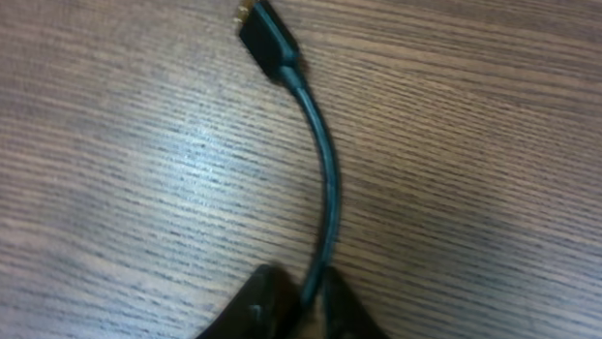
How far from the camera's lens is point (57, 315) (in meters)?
0.099

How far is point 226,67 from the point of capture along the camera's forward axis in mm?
109

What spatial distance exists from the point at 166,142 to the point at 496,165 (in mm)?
112

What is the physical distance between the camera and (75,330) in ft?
0.324

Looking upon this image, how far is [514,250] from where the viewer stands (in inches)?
4.07

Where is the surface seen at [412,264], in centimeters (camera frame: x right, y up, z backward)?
(3.7, -3.1, -10.2)

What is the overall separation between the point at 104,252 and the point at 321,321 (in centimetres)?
8.0

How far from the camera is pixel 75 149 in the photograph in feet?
0.345

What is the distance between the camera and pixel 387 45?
0.111 metres

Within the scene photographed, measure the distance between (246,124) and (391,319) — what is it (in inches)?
3.13

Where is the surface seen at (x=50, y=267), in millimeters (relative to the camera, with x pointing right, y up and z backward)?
(-82, -32, -101)

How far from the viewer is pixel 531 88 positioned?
110 mm

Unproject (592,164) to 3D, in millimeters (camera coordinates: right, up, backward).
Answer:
(100, 2, -107)

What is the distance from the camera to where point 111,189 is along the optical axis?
104 millimetres

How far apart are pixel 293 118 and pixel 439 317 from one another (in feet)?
0.265

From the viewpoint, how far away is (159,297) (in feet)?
0.328

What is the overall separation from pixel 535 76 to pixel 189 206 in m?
0.129
